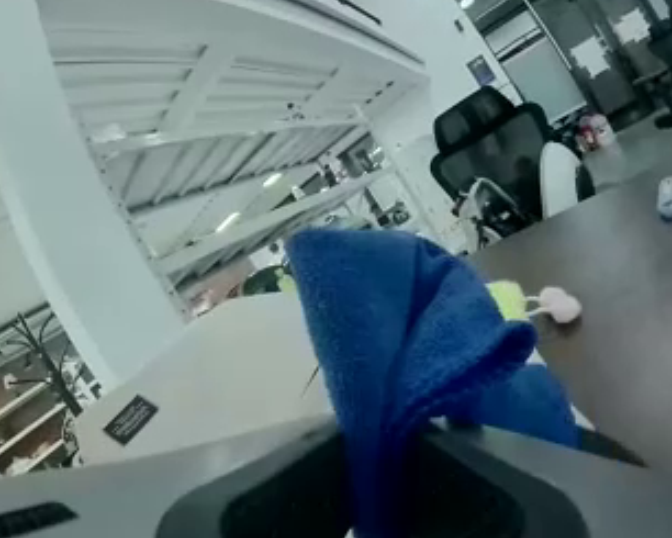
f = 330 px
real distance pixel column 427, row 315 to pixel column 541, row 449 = 0.048 m
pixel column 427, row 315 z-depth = 0.096 m
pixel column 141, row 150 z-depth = 1.023 m
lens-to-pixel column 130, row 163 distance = 1.109 m
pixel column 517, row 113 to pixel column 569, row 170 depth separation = 0.326 m
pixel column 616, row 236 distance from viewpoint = 0.330 m
